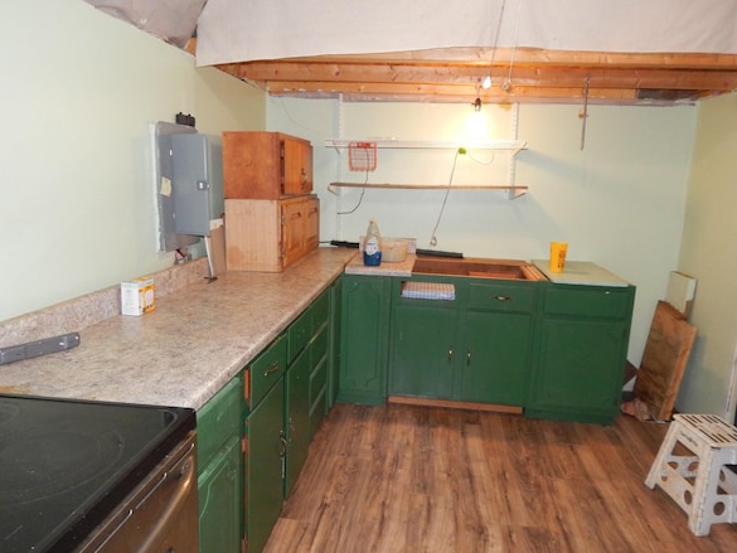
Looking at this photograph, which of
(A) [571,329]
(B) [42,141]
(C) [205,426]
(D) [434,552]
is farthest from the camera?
(A) [571,329]

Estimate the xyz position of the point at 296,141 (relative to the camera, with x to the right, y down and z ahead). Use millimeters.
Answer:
(-423, -794, 2898)

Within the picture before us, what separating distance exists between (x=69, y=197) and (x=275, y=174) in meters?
1.08

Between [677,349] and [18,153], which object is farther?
[677,349]

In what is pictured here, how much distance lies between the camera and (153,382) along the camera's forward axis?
1.25 m

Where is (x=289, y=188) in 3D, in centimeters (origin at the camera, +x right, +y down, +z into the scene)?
(-45, -50, 280)

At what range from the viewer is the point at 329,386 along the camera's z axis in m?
2.83

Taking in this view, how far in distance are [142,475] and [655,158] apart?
357 centimetres

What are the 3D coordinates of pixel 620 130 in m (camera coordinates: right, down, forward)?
(1.70, -0.99, 3.32)

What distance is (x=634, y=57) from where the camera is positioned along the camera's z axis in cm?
230

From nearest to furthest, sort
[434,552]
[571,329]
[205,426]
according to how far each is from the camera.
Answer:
1. [205,426]
2. [434,552]
3. [571,329]

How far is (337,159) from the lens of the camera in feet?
11.7

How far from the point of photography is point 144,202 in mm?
2043

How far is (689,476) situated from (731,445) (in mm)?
403

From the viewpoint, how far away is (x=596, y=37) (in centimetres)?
205

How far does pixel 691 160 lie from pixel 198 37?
314 centimetres

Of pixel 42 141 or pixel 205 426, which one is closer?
pixel 205 426

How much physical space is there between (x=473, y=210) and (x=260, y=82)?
1.71 metres

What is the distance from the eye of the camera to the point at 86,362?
1.37 metres

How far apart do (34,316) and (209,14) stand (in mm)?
1526

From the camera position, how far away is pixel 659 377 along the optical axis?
10.5 feet

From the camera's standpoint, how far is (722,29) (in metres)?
2.02

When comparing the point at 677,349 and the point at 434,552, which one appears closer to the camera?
the point at 434,552
